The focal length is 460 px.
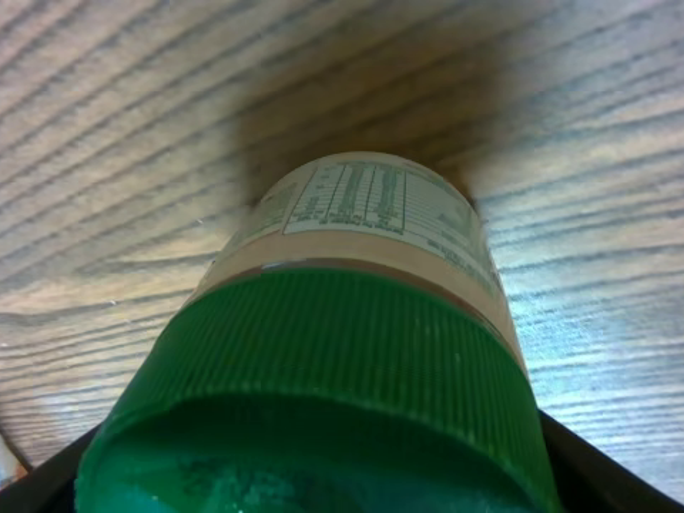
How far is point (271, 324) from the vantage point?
2.32 inches

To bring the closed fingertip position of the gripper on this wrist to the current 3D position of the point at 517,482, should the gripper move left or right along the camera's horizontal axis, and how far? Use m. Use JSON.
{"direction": "right", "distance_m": 0.019}

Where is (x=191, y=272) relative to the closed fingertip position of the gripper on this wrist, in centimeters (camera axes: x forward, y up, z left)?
(5.3, 2.9, 4.9)

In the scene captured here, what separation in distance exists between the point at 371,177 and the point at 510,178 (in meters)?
0.040

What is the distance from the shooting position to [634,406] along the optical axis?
0.146 m

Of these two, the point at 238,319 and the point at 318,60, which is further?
the point at 318,60

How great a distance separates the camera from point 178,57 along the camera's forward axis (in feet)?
0.382

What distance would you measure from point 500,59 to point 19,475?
0.262m

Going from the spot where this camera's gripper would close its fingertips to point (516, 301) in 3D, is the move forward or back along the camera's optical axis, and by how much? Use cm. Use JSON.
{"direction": "forward", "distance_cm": 4.0}

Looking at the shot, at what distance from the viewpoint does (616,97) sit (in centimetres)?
10.5

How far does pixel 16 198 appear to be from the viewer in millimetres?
145

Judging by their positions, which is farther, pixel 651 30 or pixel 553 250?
pixel 553 250

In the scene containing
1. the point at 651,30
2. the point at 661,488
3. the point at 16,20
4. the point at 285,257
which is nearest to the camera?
the point at 285,257

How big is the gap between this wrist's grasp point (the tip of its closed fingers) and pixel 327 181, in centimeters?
5.1

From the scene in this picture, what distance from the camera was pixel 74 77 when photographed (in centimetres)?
12.3

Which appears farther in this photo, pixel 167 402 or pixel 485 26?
pixel 485 26

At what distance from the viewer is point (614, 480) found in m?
0.063

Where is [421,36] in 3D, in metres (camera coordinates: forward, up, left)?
(0.105, 0.051, -0.018)

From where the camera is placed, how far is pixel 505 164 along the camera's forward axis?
0.116 m

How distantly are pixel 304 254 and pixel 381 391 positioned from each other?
2.8 cm

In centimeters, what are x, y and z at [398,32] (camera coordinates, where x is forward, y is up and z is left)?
(10.6, 5.2, -1.3)

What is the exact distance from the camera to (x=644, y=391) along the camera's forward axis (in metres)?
0.142

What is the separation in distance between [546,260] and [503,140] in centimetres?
3.6

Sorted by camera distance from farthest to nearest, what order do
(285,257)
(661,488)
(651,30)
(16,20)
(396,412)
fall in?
(661,488), (16,20), (651,30), (285,257), (396,412)

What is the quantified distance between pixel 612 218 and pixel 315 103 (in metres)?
0.082

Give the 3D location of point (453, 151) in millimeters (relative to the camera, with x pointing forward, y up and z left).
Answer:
(117, 27, -28)

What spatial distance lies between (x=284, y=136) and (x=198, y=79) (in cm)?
2.6
